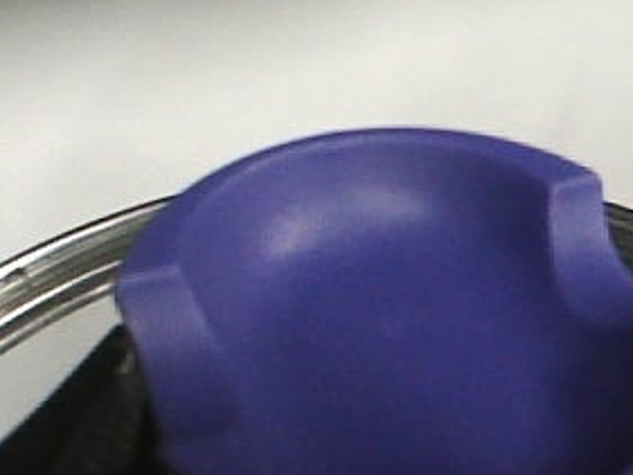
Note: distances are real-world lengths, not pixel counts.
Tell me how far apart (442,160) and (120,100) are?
0.205 meters

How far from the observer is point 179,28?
324 millimetres

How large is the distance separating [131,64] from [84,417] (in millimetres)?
225

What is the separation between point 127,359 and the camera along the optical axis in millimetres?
113

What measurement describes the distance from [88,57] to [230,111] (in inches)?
2.06

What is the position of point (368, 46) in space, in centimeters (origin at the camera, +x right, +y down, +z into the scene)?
(1.7, -6.5, 37.2)

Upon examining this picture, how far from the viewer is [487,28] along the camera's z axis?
1.335 feet

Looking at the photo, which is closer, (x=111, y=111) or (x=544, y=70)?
(x=111, y=111)

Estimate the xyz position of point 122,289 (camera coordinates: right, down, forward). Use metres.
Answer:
(-0.019, 0.005, 0.113)

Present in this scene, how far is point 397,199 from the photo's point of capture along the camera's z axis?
130 millimetres

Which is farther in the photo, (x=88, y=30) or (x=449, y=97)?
(x=449, y=97)

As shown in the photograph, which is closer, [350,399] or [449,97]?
[350,399]

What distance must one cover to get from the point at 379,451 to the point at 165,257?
2.9 centimetres

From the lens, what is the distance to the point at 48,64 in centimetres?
30.2

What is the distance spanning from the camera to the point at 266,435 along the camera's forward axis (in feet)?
0.347

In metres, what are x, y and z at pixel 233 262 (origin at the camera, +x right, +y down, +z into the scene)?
(-0.009, 0.003, 0.122)

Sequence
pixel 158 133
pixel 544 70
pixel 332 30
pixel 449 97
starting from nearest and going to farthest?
pixel 158 133
pixel 332 30
pixel 449 97
pixel 544 70

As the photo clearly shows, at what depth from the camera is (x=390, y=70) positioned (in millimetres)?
383

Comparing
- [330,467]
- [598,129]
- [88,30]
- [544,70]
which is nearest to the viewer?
[330,467]

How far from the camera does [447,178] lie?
0.424 ft

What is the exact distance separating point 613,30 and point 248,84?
0.616 ft

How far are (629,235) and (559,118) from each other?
274mm

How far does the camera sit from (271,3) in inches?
13.43
